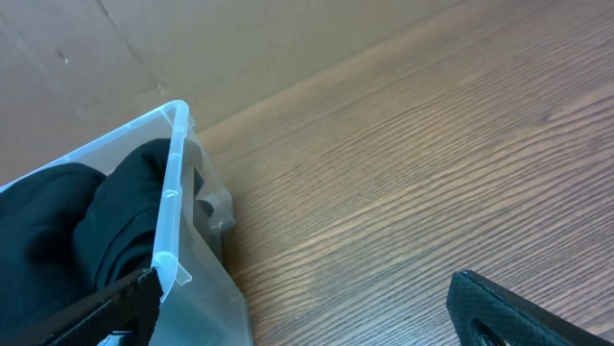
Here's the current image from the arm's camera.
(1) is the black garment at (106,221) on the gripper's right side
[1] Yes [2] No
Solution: 2
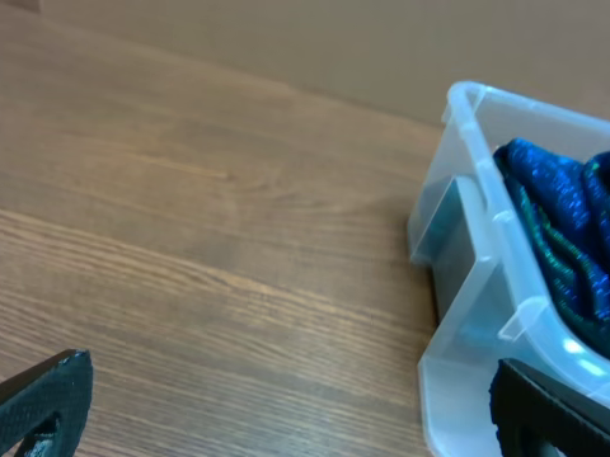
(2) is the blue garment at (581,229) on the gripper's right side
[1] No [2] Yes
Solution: 2
